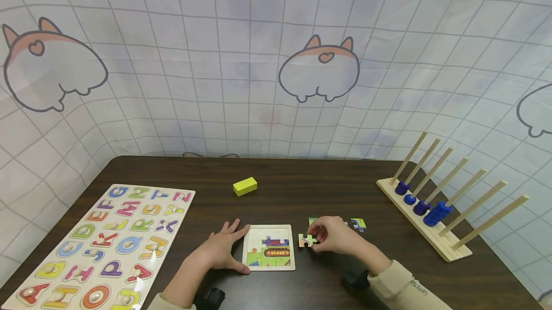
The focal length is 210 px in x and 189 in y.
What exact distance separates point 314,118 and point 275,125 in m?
0.121

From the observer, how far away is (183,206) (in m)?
0.541

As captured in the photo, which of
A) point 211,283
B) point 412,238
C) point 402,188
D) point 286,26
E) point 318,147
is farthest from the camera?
point 318,147

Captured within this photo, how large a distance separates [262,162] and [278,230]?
283 mm

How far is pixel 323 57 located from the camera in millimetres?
500

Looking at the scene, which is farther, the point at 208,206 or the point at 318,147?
the point at 318,147

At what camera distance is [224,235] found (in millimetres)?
430

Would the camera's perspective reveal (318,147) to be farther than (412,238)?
Yes

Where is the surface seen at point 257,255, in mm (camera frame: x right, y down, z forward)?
(-40, 237, 459)

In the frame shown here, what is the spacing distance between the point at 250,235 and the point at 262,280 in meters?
0.103

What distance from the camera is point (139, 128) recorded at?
64.5 centimetres

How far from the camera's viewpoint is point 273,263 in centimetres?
44.5

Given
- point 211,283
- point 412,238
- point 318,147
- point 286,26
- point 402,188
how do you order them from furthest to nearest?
point 318,147
point 402,188
point 412,238
point 286,26
point 211,283

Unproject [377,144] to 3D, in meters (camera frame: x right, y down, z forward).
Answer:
(0.336, -0.039, 0.714)

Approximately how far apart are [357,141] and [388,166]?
0.494 feet

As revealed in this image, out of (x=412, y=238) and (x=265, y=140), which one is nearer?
(x=412, y=238)

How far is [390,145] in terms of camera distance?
71.2 centimetres

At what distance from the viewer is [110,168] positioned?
0.635 m

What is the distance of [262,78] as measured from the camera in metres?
0.552

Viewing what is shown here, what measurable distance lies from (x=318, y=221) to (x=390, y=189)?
12.12 inches

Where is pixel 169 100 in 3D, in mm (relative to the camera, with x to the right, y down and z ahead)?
(-296, -168, 591)

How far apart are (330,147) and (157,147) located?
58.2 centimetres

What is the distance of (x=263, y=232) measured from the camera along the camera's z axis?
1.644 ft
